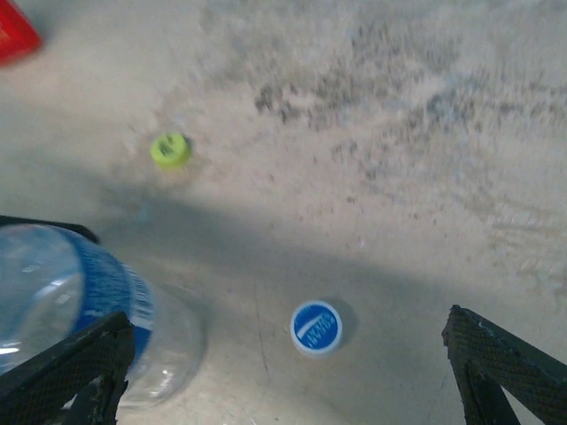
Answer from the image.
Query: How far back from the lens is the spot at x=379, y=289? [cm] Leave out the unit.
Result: 21.5
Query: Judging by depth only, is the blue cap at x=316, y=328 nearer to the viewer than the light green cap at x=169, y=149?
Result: yes
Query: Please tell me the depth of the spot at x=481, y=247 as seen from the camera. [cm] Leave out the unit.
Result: 22.1
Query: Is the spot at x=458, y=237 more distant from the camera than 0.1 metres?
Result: yes
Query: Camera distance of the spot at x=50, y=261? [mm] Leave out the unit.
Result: 111
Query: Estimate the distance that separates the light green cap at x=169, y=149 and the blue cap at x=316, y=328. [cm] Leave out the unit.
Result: 18.0
